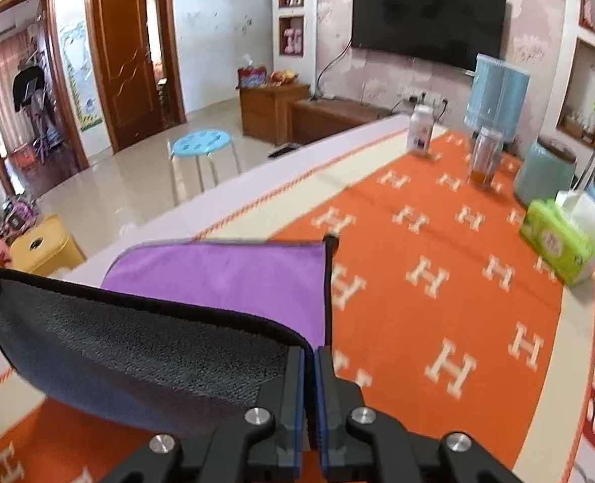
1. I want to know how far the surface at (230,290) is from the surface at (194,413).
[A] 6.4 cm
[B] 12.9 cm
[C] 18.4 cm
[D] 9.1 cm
C
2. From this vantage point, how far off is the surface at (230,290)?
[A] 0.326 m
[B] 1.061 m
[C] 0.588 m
A
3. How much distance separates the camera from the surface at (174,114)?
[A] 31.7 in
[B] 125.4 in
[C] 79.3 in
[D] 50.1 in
B
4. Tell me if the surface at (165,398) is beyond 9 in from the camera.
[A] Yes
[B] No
B
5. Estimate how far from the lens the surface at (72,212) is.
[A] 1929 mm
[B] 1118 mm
A
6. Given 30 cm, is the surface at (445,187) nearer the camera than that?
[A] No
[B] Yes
A
